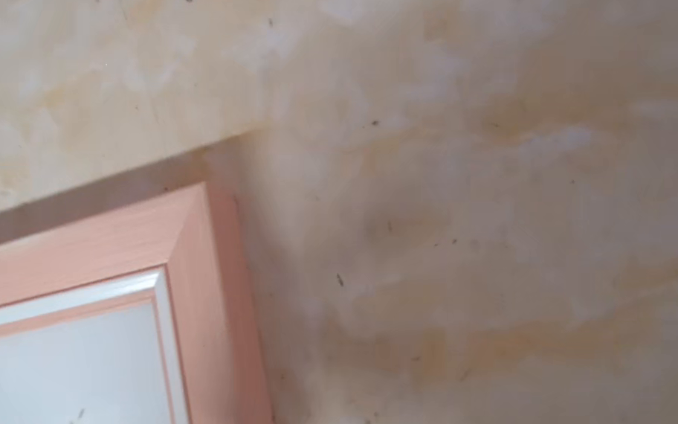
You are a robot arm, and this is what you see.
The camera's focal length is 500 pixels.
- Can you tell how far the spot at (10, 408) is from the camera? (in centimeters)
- The depth is 14.1 centimeters.
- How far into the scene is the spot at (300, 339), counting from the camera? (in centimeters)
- The depth is 13.8 centimeters.
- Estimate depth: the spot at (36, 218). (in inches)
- The depth is 6.1 inches.
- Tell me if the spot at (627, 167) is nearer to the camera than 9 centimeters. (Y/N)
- N.
